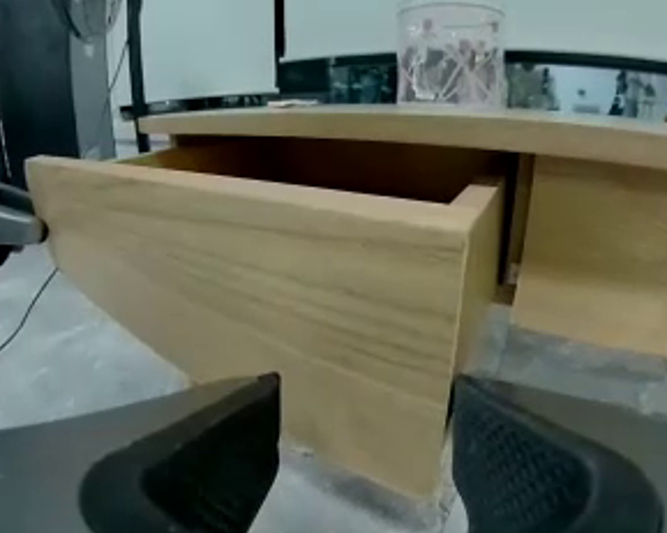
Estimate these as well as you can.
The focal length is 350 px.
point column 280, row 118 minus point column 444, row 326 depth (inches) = 4.4
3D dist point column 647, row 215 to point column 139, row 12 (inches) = 44.7
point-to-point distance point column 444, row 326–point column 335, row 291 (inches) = 1.3
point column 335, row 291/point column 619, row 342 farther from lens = point column 619, row 342
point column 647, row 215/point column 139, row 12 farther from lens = point column 139, row 12
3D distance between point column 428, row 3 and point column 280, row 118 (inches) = 5.3
